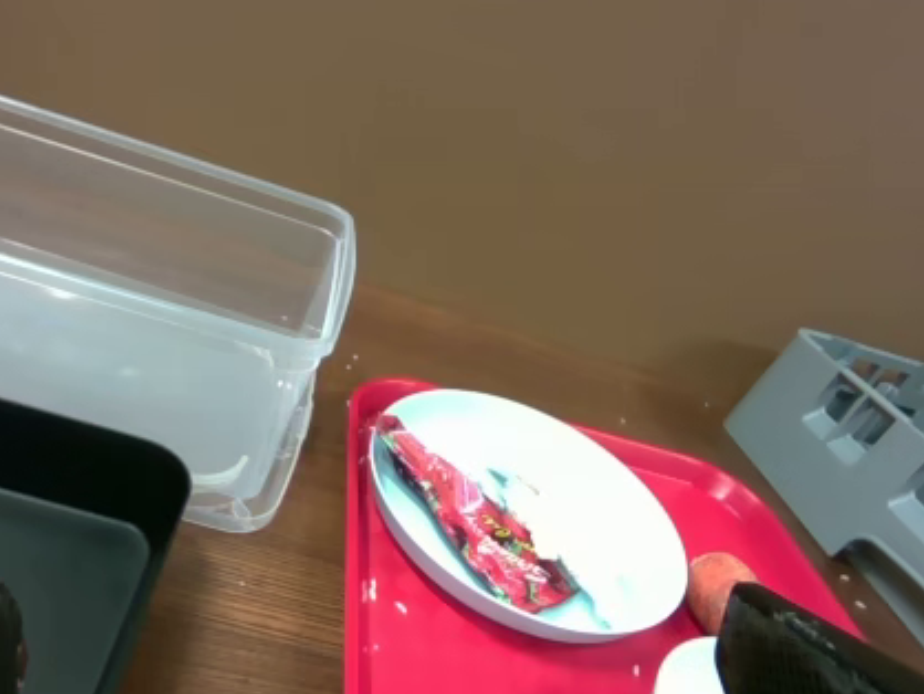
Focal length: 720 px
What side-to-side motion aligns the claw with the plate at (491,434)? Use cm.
right: 7.3 centimeters
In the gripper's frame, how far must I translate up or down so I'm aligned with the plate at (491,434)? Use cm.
down: 16.7 centimeters
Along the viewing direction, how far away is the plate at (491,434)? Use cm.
about 45.7 centimeters
